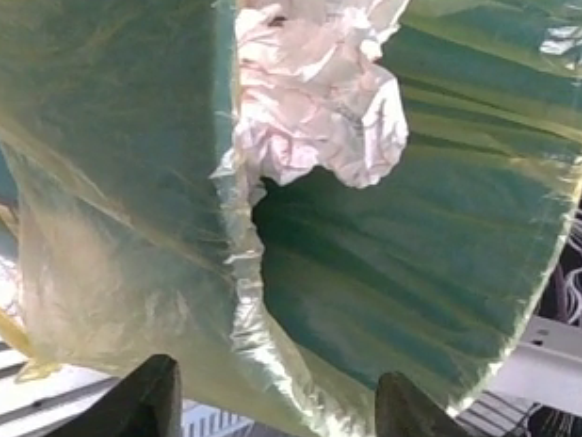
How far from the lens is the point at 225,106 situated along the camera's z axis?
14.8 cm

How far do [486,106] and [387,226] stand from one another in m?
0.074

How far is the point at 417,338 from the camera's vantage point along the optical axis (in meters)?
0.341

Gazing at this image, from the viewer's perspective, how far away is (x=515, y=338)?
1.053 feet

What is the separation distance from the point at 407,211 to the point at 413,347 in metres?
0.068

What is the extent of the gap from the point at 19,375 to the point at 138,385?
1.141ft

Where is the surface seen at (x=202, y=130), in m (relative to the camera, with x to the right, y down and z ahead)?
(-0.018, -0.017, 0.150)

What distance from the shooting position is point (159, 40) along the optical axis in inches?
6.06

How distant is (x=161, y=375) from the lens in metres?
0.129

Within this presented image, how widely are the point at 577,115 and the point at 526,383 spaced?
0.316m

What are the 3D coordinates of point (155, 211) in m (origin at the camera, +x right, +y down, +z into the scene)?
(-0.031, -0.001, 0.168)

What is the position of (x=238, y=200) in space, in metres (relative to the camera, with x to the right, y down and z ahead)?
(-0.011, -0.004, 0.154)

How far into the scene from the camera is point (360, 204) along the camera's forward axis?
38.0 centimetres

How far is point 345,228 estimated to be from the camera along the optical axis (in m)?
0.385

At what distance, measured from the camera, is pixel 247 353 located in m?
0.172

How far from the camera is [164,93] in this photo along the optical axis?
15.6 cm

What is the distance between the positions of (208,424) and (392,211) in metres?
0.301

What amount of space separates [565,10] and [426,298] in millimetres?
139
